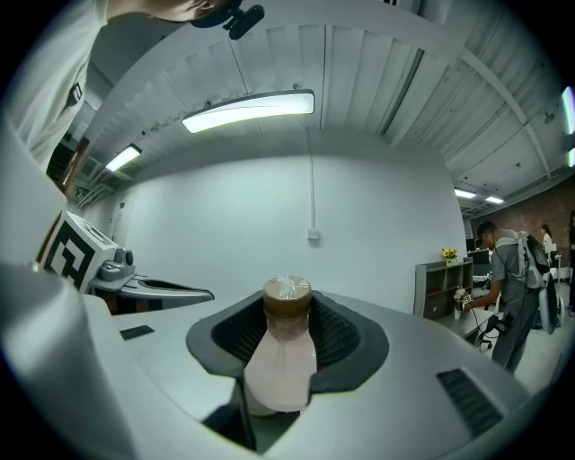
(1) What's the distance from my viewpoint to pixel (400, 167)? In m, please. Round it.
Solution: It's 1.25 meters away.
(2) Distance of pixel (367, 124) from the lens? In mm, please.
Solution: Around 1315 millimeters.
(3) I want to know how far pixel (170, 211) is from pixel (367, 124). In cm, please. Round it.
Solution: Close to 285 centimeters.
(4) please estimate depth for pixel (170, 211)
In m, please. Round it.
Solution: Somewhere near 1.54 meters.
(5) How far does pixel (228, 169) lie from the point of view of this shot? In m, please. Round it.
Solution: About 1.53 meters.
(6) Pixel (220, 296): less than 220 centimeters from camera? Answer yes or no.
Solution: yes
